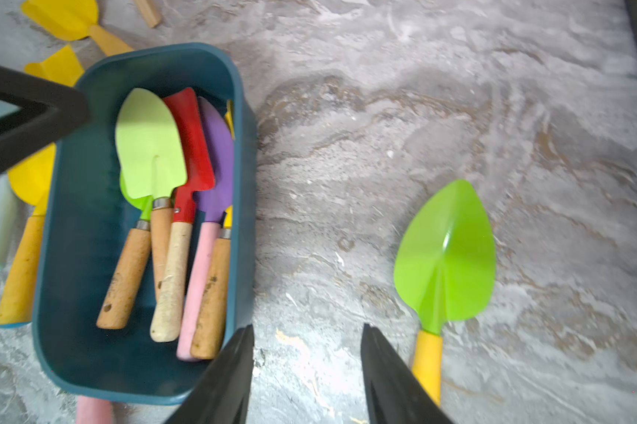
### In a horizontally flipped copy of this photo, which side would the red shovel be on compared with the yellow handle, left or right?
Right.

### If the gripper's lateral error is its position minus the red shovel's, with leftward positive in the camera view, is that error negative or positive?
Negative.

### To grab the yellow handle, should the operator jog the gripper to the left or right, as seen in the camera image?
Right.

